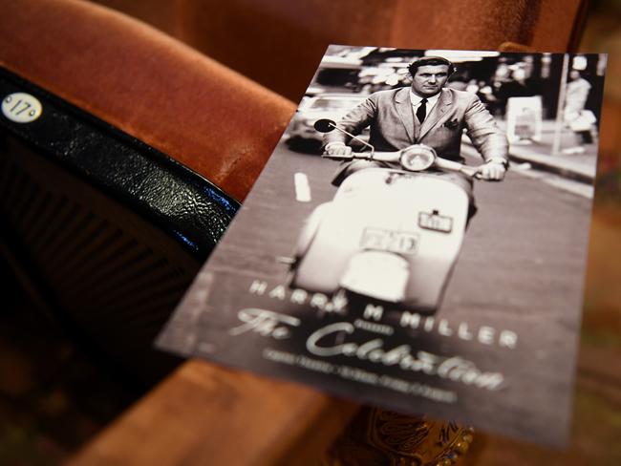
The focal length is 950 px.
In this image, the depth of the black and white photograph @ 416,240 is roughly 15.6 inches.
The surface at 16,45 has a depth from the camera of 21.6 inches.
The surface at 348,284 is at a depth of 15.1 inches.
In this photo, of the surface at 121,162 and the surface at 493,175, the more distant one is the surface at 121,162.
